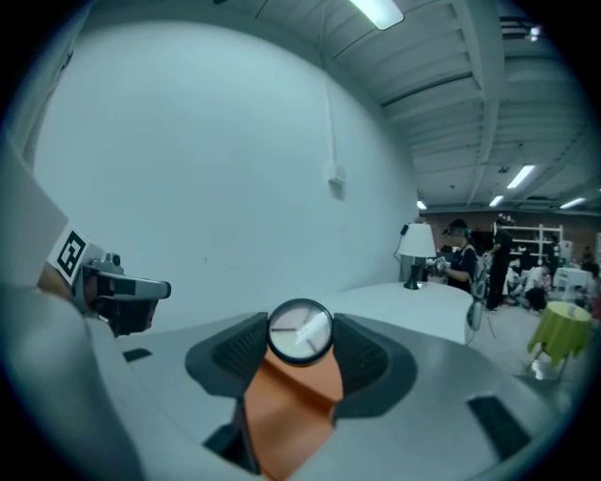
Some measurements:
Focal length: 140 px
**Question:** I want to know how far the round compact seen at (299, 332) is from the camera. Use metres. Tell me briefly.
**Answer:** About 0.099m from the camera.

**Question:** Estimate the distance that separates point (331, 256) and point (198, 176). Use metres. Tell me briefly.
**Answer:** Just about 0.591m.

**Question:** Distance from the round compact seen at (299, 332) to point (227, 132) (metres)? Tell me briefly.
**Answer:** Approximately 0.556m.

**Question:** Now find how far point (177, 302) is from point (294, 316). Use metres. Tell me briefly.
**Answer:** roughly 0.417m

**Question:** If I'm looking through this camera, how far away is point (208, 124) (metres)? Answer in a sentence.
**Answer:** It's roughly 0.322m from the lens.

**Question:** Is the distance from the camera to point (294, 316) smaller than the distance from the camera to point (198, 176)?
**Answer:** yep

